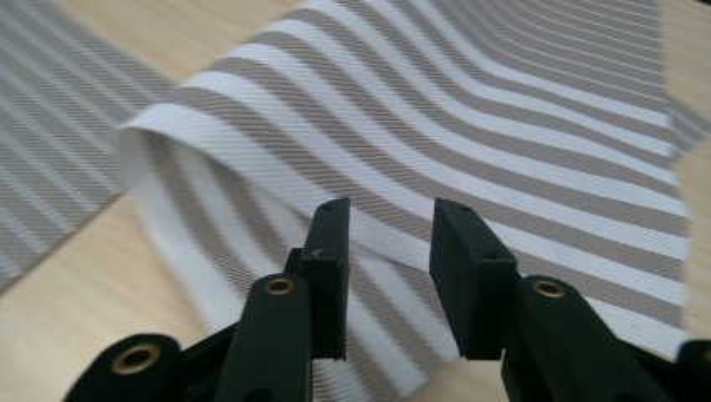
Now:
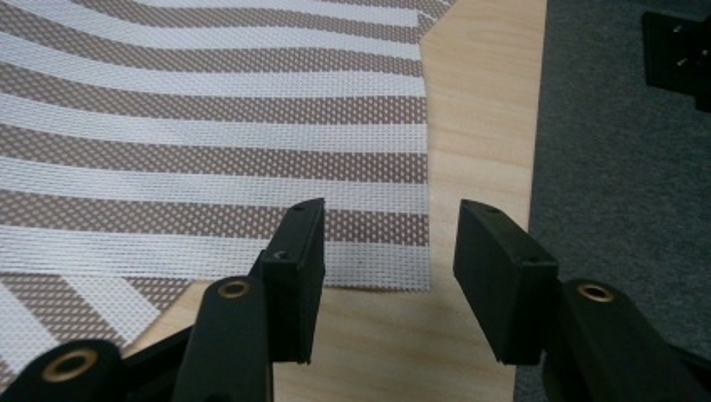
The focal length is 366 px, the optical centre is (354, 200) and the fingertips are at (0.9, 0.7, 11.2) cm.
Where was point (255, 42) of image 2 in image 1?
[549, 140]
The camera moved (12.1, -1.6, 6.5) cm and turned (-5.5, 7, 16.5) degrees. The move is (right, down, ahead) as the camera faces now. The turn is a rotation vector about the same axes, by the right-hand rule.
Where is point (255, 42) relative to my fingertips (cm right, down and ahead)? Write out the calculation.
Same point in image 1: (549, 140)
Lens distortion: small
Corrected for the turn = (549, 140) rotated by (5.5, -7, -16.5) degrees = (471, 62)
Shift in x = 471 - 255 = 216 px
Pixels from centre = 471 - 354 = 117 px
Depth = (focal length * move right - pixels from centre * move ahead) / shift = (366 * 12.1 - 117 * 6.5) / 216 = (4428.6 - 760.5) / 216 = 3668.1 / 216 = 17.0 cm
Right of the camera = (x - centre x) * depth / focal length = (255 - 354) * 17.0 / 366 = -4.6 cm
Down from the camera = (y - centre y) * depth / focal length = (42 - 200) * 17.0 / 366 = -7.3 cm
Offset = (right, down, depth) - fingertips = (-4.6, -7.3, 17.0) - (0.9, 0.7, 11.2) = (-5.5, -8.0, 5.8) cm
If I closed now, would that point be between the fingertips? no
